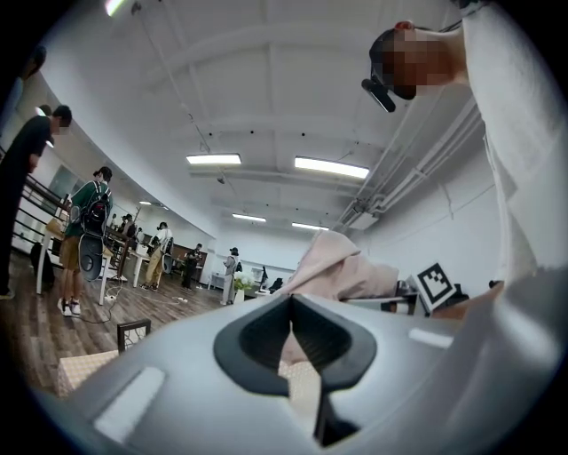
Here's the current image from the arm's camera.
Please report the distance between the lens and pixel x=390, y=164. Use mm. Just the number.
2305
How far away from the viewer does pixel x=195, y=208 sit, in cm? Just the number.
419.0
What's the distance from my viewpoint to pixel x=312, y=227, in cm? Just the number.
422.5
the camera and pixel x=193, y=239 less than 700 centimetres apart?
yes
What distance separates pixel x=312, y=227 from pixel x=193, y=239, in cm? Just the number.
468.6
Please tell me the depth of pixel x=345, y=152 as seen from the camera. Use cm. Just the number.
243.3
